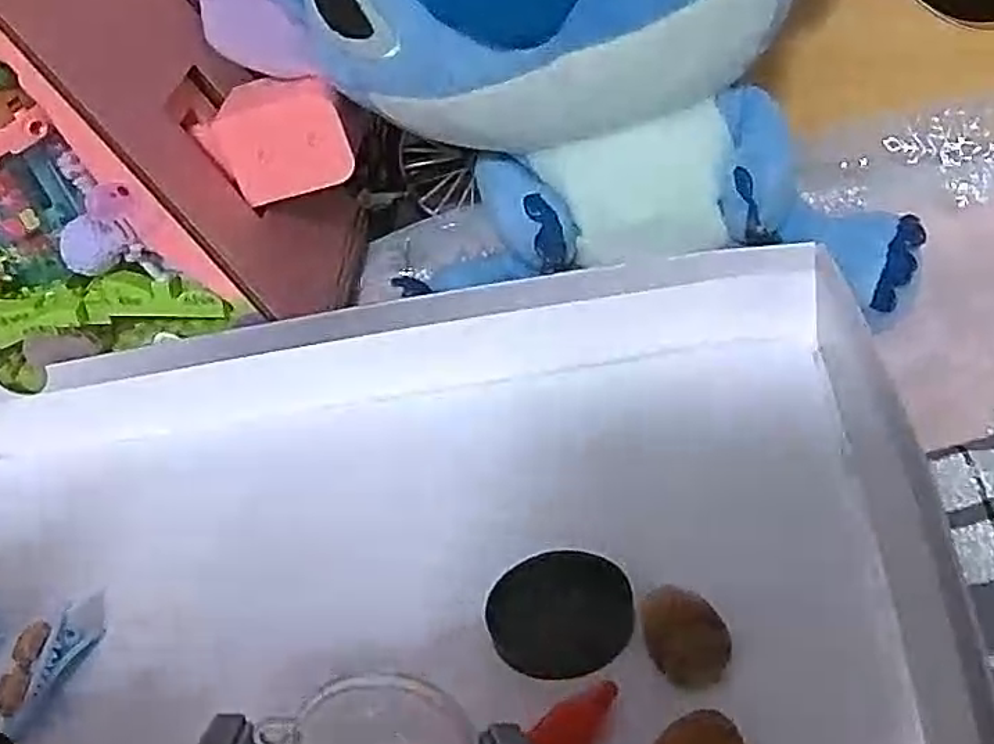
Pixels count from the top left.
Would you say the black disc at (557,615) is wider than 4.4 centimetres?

no

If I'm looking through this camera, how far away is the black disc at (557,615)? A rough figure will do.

0.23 metres

